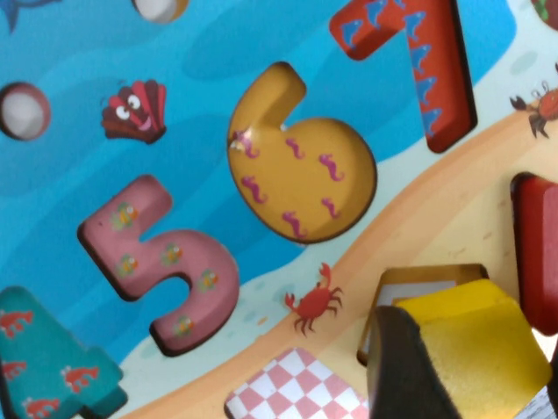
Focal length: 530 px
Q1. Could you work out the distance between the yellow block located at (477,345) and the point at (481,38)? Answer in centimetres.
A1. 6.6

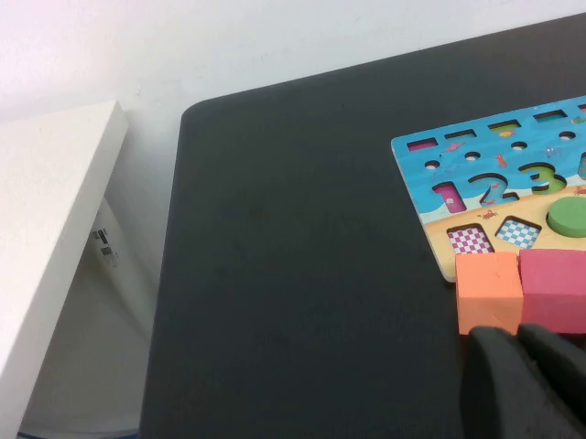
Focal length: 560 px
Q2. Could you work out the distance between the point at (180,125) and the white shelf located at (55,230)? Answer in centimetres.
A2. 20.7

